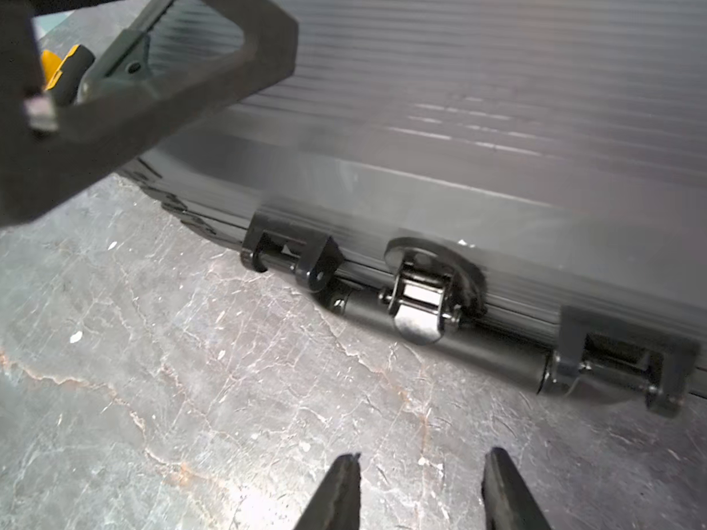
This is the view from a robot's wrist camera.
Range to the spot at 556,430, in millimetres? 156 mm
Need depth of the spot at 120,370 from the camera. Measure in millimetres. 256 mm
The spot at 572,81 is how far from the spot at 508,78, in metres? 0.02 m
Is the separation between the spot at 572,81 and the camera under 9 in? Yes
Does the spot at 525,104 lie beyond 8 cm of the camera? Yes
